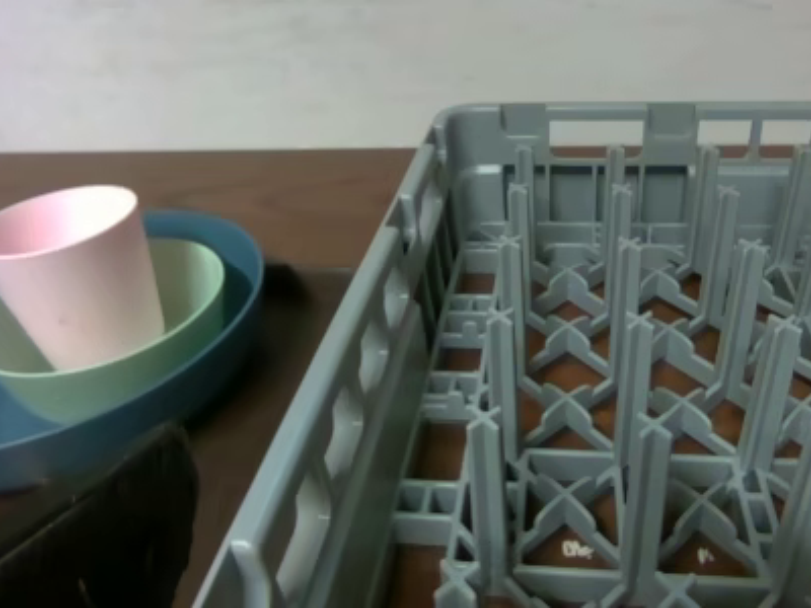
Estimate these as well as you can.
Should a rope on the pink cup be pulled leftwards to centre it in the frame?
A. yes
B. no
B. no
If I crop the image to keep only what lies left of the gripper, will the pink cup still be in the crop?
A. no
B. yes
B. yes
To slide the pale green bowl located at [69, 396] to the horizontal centre of the photo, which way should it move, right or left?
A. left
B. right
B. right
